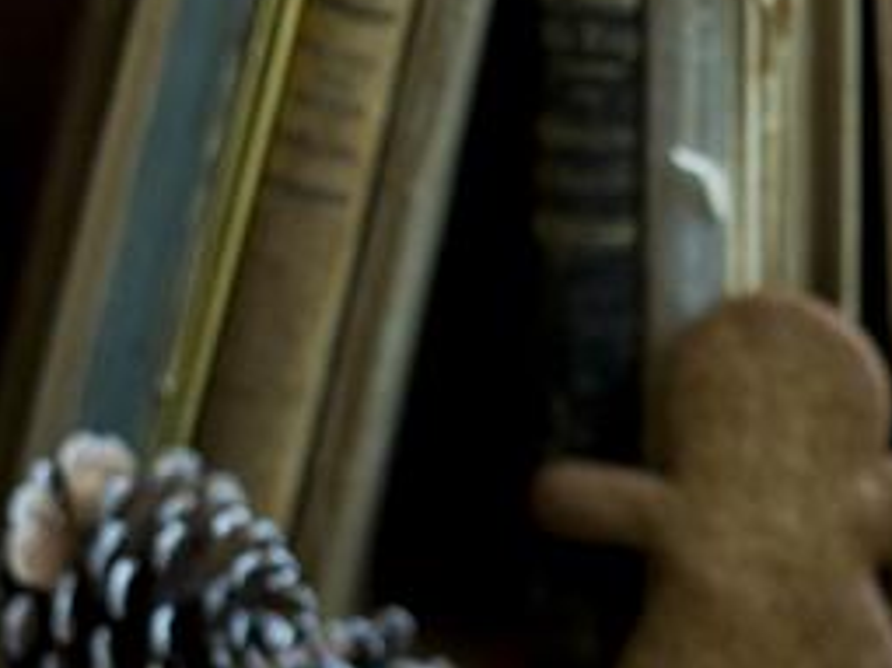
<question>Between the tan book @ <421, 145> and the pine cone @ <141, 589>, how far is it? Tell me briefly.</question>
<answer>approx 10.3 cm</answer>
